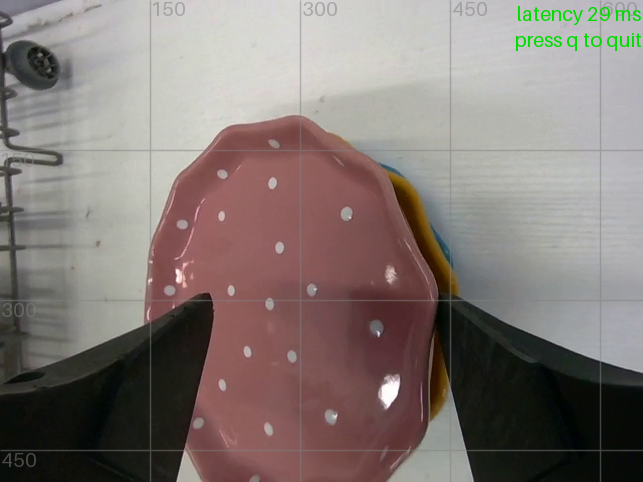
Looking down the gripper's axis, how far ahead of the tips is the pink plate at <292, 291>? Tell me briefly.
Approximately 1.0 inches.
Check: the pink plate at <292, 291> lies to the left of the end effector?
yes
